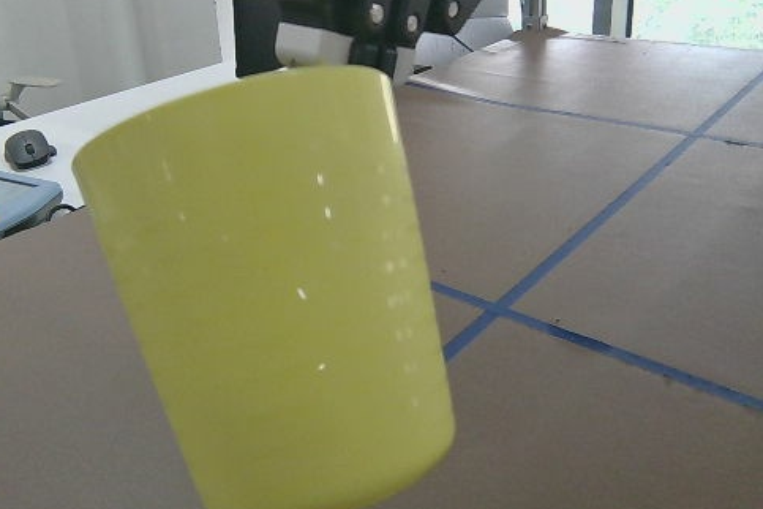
The yellow cup at pixel <251, 206> is roughly 6 centimetres across.
